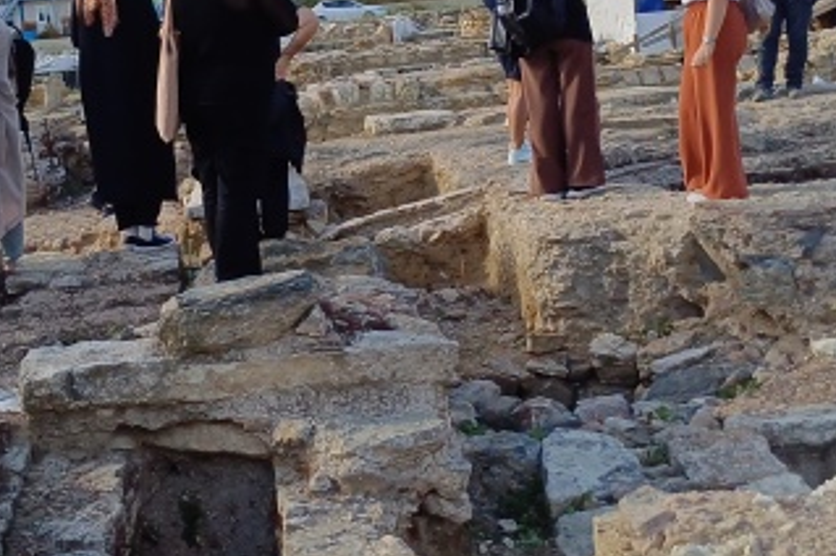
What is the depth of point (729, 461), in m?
3.836
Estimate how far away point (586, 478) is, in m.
3.926
